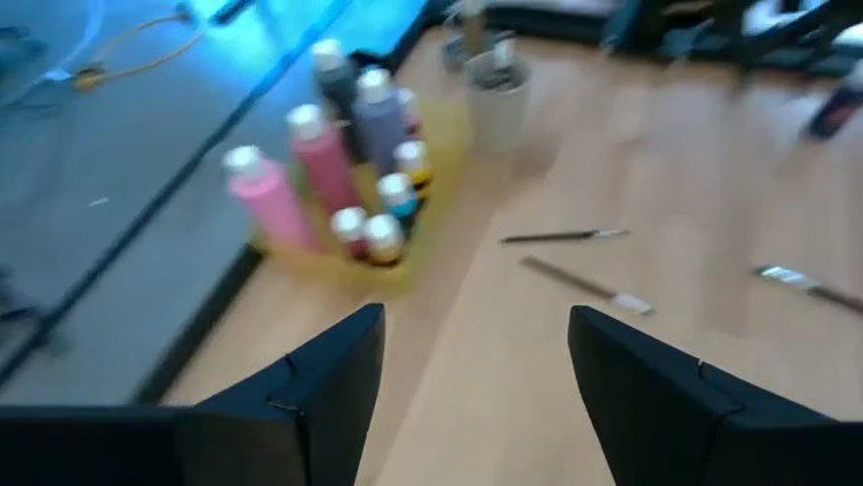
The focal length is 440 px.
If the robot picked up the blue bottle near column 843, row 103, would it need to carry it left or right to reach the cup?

Left

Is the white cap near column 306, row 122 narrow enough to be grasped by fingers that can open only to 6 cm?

Yep

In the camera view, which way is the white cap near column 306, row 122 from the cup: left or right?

Left

